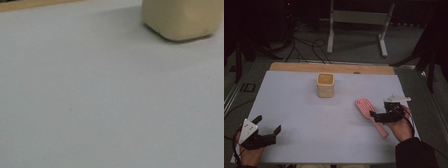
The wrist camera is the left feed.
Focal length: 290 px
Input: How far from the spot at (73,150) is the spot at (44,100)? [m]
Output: 0.065 m.
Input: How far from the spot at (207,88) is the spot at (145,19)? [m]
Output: 0.141 m.
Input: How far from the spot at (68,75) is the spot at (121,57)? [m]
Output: 0.067 m.
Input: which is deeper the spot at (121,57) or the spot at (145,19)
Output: The spot at (145,19).
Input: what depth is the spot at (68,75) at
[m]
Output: 0.288 m.
